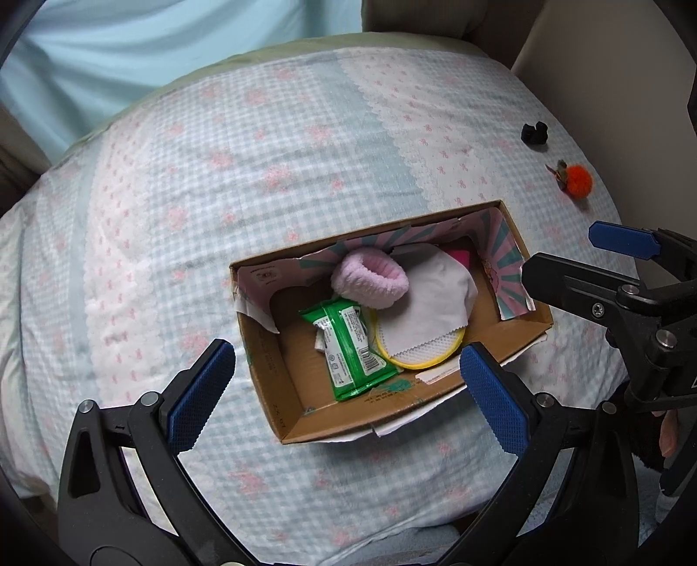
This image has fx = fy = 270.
- How far off is pixel (514, 335) from whoever took this picture? [cm] A rough figure will do.
- The range from the camera to pixel (514, 335) is 26 centimetres.
- What's the z-distance of pixel (394, 344) from the camera? [cm] A rough figure will do.
- Pixel (394, 344) lies at roughly 28 centimetres from the camera.
- Along the viewing direction, how far away is pixel (504, 459)? [cm] A rough figure will do.
- Relative to the camera, pixel (504, 459) sits at a depth of 26 centimetres.
- I need to know: is pixel (492, 69) nearer the camera than pixel (256, 173) is?
- no
- is pixel (431, 414) nearer to camera compared to pixel (208, 223)
- yes
- Measure the straight-line distance from pixel (504, 459) to pixel (208, 223). [cm] A rough figure will do.
- In the real scene, pixel (504, 459) and pixel (208, 223) are separated by 55 centimetres, point to point.
